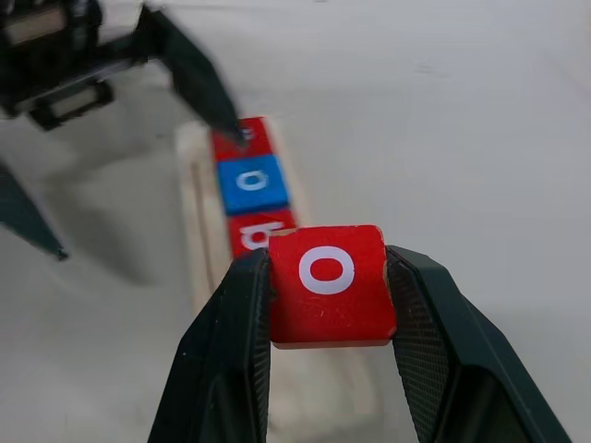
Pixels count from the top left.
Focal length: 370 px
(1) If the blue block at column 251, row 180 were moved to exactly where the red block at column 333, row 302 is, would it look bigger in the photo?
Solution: yes
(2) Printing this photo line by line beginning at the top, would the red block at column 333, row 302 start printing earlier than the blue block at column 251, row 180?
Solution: no
